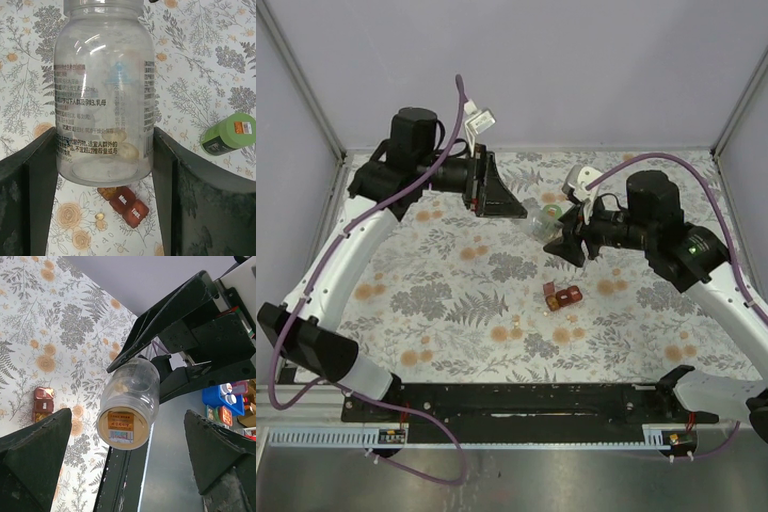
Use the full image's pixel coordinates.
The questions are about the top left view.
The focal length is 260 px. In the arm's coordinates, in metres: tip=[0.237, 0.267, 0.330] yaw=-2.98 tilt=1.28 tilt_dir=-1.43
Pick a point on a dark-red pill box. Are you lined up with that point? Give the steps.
Dark-red pill box: at (123, 200)
Going straight down, the gripper lands at: (103, 134)
Gap right in the picture ≈ 0.040 m
Gap up in the picture ≈ -0.025 m
Picture right, in the arm's axes = (cos(yaw), sin(yaw)) = (cos(-2.98), sin(-2.98)) = (-0.987, -0.161)
Picture up, in the arm's axes = (-sin(yaw), cos(yaw)) = (0.161, -0.987)
Move = gap right · picture right + gap up · picture up = 0.040 · (-0.987, -0.161) + (-0.025) · (0.161, -0.987) = (-0.044, 0.018) m
Goal = tip + move = (0.237, 0.267) + (-0.044, 0.018) = (0.193, 0.285) m
Distance to move = √((-0.044)² + 0.018²) = 0.048 m
Lined up (within 0.02 m)? 0.048 ≥ 0.02, so no
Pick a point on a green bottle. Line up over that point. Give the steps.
Green bottle: at (229, 133)
Going straight down, the gripper lands at: (103, 134)
Gap right in the picture ≈ 0.187 m
Gap up in the picture ≈ 0.061 m
Picture right, in the arm's axes = (cos(yaw), sin(yaw)) = (cos(-2.98), sin(-2.98)) = (-0.987, -0.161)
Picture up, in the arm's axes = (-sin(yaw), cos(yaw)) = (0.161, -0.987)
Move = gap right · picture right + gap up · picture up = 0.187 · (-0.987, -0.161) + 0.061 · (0.161, -0.987) = (-0.175, -0.090) m
Goal = tip + move = (0.237, 0.267) + (-0.175, -0.090) = (0.062, 0.177) m
Distance to move = √((-0.175)² + (-0.090)²) = 0.197 m
Lined up before moving (within 0.02 m)? 0.197 ≥ 0.02, so no
